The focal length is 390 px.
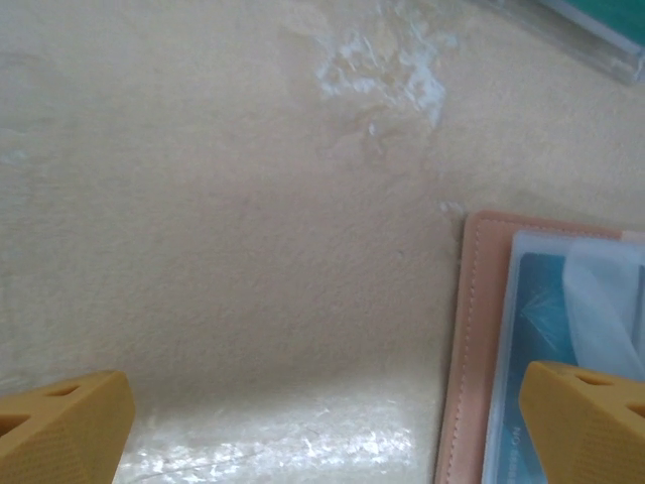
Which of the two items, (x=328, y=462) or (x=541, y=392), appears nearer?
(x=541, y=392)

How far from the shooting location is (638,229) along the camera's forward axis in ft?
0.47

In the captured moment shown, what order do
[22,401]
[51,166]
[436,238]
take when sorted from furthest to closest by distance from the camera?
[436,238]
[51,166]
[22,401]

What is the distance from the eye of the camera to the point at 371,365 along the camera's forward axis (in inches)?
4.74

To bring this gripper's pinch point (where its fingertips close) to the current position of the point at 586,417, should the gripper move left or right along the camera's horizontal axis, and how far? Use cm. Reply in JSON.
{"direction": "right", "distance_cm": 4.9}

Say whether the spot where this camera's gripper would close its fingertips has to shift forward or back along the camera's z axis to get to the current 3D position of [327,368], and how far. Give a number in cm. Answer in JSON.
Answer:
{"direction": "forward", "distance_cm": 2.4}

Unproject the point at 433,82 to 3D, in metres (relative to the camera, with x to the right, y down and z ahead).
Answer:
(0.037, -0.050, 0.124)

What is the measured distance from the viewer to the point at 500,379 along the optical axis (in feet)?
0.41

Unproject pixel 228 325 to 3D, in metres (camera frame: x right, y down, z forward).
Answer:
(-0.025, 0.024, 0.111)

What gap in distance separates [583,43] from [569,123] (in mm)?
29

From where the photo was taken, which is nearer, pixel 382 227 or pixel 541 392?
pixel 541 392

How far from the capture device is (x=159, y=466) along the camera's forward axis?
10.7 centimetres

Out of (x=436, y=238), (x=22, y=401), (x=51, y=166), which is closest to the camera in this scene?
(x=22, y=401)

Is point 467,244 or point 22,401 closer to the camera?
point 22,401

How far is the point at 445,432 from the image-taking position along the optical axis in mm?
126

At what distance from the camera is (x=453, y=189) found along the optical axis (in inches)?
4.96

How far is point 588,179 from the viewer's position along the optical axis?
0.14 m

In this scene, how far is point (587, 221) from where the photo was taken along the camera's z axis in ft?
0.45

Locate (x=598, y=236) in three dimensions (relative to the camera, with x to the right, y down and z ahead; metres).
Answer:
(0.098, -0.001, 0.137)

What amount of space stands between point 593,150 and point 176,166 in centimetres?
14.0

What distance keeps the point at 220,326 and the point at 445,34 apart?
0.373 ft

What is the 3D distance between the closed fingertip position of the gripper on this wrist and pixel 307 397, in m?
0.03

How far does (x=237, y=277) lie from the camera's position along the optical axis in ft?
0.36

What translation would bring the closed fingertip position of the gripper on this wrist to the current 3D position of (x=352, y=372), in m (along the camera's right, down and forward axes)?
(0.009, 0.006, 0.025)

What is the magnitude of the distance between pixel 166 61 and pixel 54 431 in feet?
0.30

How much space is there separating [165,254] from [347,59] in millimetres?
77
